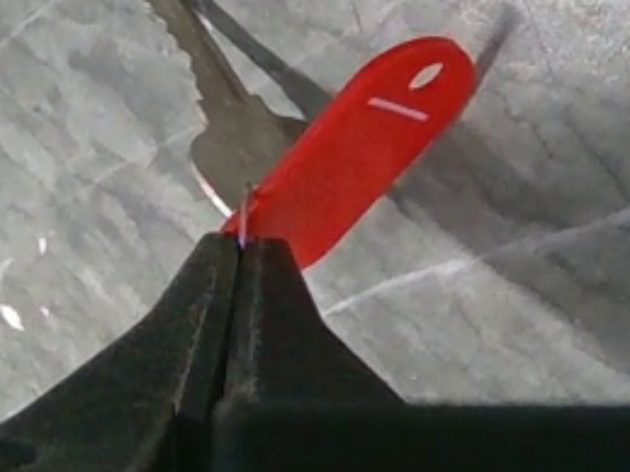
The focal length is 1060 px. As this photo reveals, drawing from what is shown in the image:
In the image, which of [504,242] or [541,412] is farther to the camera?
[504,242]

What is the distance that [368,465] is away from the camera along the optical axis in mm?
34

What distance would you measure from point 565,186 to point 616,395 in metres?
0.032

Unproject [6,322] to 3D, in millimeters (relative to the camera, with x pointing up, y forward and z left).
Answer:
(-21, 257, 75)

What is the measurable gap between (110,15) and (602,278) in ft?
0.334

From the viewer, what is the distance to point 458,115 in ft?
0.504

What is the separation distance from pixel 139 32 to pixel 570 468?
6.61 inches

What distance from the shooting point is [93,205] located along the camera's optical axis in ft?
0.716

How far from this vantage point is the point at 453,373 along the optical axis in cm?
17.3

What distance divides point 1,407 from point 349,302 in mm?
131

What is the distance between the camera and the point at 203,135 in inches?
7.15

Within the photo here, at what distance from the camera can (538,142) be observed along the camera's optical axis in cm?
14.7

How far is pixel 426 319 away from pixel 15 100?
10.6 cm

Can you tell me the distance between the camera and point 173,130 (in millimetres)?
194

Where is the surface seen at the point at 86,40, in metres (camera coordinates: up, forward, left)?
(0.038, 0.201, 0.044)

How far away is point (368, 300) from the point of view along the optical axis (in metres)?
0.179

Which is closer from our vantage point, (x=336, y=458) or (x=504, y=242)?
(x=336, y=458)

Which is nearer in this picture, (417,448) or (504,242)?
(417,448)

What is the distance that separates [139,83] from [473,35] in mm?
73

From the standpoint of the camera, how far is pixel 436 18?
5.91 inches

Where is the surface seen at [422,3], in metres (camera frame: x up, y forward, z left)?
(0.034, 0.150, -0.015)
